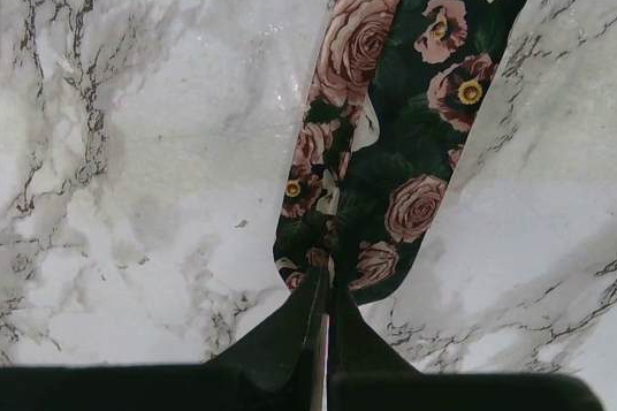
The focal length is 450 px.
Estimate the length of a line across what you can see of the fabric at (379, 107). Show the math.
Actual size ≈ 5.2 cm
Edges: (313, 79), (464, 143)
Size in pixels = √((464 - 313)² + (143 - 79)²) = 164 px
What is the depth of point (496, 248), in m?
0.18
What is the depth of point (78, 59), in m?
0.15
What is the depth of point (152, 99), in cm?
16.0
